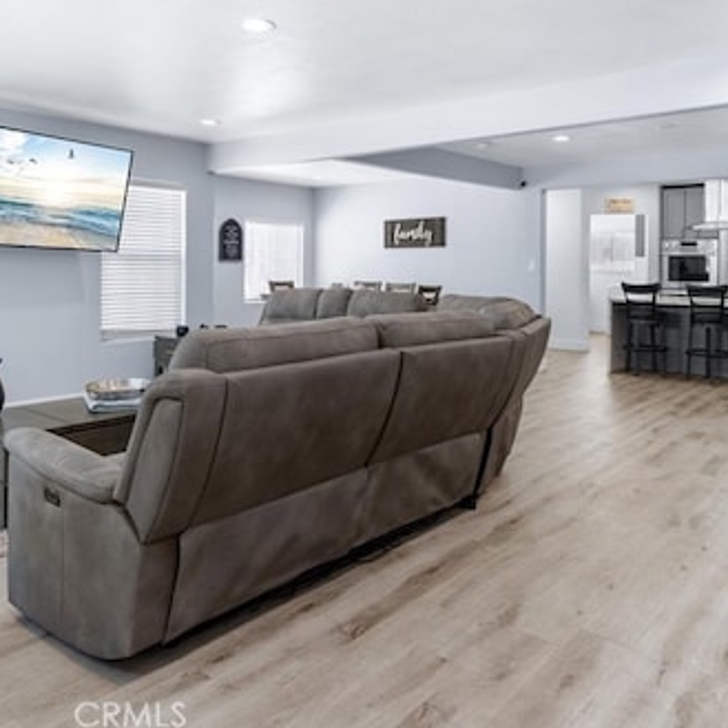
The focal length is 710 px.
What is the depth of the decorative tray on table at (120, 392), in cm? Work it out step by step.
Edge pixels: (82, 396), (145, 392)
True span ≈ 34.5 cm
Span in pixels = √((145 - 82)² + (396 - 392)²) = 63 px
Depth = focal length × true span / span in pixels = 710 × 34.5 / 63 = 388.8 cm
